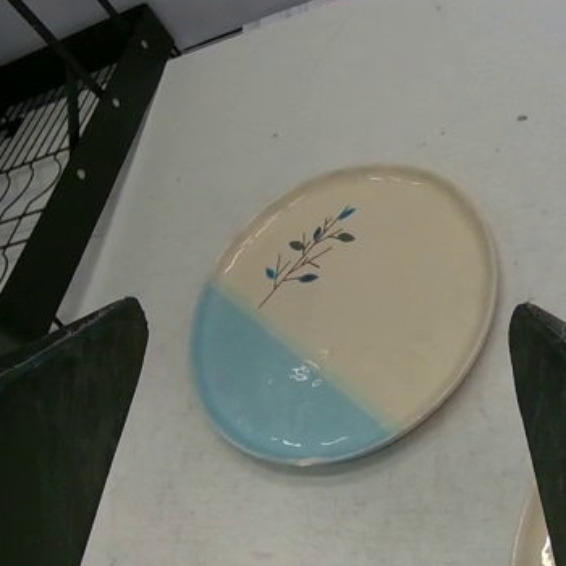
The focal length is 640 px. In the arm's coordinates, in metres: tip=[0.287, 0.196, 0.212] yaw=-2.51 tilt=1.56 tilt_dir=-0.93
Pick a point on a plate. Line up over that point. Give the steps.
Plate: at (345, 308)
Going straight down, the gripper lands at: (523, 524)
Gap right in the picture: about -0.088 m
Gap up in the picture: about 0.136 m
Picture right, in the arm's axes = (cos(yaw), sin(yaw)) = (cos(-2.51), sin(-2.51)) = (-0.807, -0.590)
Picture up, in the arm's axes = (-sin(yaw), cos(yaw)) = (0.590, -0.807)
Move = gap right * picture right + gap up * picture up = -0.088 * (-0.807, -0.590) + 0.136 * (0.590, -0.807) = (0.151, -0.058) m
Target = tip + move = (0.287, 0.196) + (0.151, -0.058) = (0.438, 0.138) m
Distance to move = sqrt(0.151^2 + (-0.058)^2) = 0.162 m
Lined up already (within 0.02 m)? 0.162 >= 0.02, so no
